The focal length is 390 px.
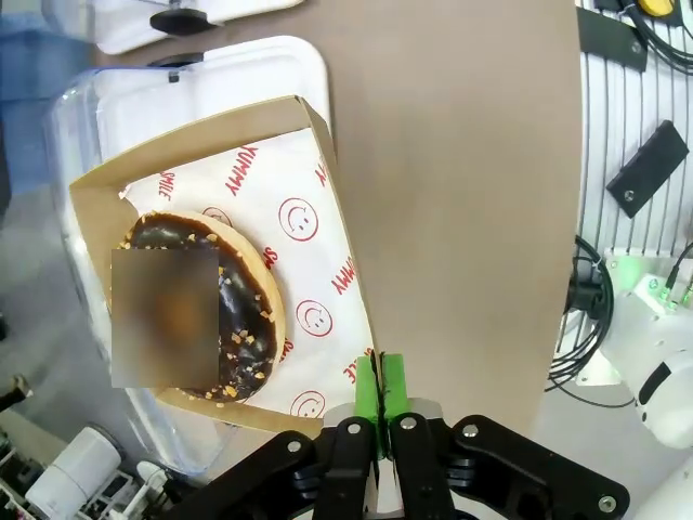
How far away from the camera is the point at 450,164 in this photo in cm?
36.7

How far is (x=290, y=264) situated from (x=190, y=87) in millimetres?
329

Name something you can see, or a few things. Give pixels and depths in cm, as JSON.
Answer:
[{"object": "printed paper liner", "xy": [309, 260], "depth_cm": 16.2}]

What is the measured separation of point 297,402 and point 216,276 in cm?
8.1

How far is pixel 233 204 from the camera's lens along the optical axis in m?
0.162

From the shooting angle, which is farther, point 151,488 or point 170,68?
point 151,488

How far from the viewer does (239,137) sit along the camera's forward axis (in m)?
0.146

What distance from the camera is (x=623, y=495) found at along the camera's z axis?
0.066 metres

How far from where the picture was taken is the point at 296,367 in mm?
184

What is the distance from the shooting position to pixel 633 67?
0.373 meters

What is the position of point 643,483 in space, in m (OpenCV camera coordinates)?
(1.233, 0.903, 1.088)

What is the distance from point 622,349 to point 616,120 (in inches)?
12.66

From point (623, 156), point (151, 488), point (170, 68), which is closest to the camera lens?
point (170, 68)

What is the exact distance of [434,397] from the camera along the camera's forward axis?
476 millimetres

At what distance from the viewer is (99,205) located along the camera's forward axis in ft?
0.564

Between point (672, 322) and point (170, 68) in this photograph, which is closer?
point (170, 68)

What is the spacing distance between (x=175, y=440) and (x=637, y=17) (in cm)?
75.2

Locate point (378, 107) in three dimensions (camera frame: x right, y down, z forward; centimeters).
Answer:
(3.2, -15.3, 36.1)
